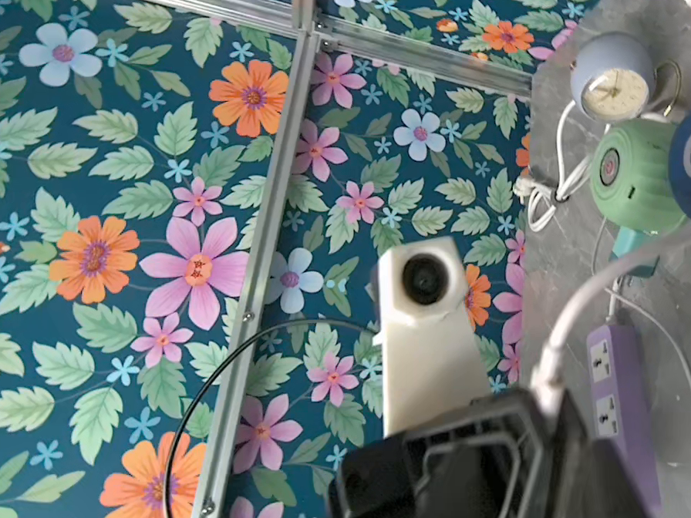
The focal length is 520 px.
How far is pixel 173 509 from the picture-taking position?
2.639 feet

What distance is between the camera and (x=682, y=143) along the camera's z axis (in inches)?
10.73

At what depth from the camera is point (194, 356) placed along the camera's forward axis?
840mm

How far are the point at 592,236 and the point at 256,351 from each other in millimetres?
512

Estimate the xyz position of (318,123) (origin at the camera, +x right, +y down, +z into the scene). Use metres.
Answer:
(-0.040, -0.220, 0.929)

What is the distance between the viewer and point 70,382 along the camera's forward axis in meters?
0.820

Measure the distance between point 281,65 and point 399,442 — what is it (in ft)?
2.695

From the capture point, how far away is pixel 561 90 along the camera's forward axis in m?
0.738

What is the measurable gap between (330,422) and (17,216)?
484 millimetres

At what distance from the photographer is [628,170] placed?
1.102 feet

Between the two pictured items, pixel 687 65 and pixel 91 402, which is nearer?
pixel 687 65

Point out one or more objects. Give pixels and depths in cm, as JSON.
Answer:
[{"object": "green grinder", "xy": [629, 182], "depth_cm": 33.6}]

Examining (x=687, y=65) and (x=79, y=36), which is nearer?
(x=687, y=65)

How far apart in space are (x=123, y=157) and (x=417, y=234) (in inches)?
17.44

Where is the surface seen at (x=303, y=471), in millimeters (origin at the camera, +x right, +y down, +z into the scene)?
(-42, 271, 836)

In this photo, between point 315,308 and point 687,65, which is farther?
point 315,308

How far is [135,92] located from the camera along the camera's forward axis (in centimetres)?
89.6

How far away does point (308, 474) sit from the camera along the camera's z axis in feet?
2.745
